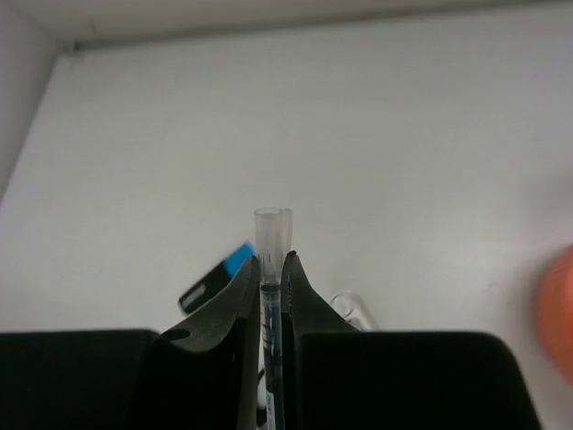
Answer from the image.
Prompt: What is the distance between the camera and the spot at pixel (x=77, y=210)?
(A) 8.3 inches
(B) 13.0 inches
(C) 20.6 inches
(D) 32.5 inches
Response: (C) 20.6 inches

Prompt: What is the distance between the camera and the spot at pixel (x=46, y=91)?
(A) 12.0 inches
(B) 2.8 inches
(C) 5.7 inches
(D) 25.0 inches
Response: (D) 25.0 inches

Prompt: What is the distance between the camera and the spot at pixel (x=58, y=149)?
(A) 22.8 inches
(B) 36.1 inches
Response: (A) 22.8 inches

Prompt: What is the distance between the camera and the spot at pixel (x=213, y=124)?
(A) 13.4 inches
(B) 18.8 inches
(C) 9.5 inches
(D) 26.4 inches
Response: (B) 18.8 inches

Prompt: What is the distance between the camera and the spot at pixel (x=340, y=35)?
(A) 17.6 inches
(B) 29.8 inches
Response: (A) 17.6 inches

